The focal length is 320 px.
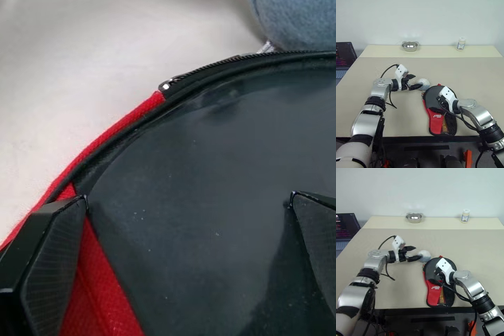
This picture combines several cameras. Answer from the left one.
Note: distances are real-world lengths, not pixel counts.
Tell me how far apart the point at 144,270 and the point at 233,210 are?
0.116 feet

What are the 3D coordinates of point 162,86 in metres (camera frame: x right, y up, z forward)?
(-0.002, 0.031, 0.119)

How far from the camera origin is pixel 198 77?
121 millimetres

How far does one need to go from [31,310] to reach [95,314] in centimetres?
2.8

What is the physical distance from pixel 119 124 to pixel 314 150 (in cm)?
7.1

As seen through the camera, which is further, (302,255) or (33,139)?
(33,139)

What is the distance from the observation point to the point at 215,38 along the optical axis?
0.170 m

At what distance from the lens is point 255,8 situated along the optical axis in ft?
0.480

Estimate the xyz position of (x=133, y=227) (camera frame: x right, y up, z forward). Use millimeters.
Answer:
(-11, -19, 100)

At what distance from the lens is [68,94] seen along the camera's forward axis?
0.155m

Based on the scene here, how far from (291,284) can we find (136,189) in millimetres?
57

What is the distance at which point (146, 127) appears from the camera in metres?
0.115

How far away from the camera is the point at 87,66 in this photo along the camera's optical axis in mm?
166

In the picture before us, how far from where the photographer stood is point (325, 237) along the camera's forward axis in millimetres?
84

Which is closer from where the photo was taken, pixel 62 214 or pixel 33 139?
pixel 62 214

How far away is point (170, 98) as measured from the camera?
0.117 m

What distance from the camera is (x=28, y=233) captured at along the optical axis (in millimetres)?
69

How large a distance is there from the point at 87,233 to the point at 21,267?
0.035 meters

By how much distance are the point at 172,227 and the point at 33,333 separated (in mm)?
52

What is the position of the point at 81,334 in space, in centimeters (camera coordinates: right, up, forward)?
(-2.3, -4.4, 8.0)

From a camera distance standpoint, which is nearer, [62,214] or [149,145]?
[62,214]
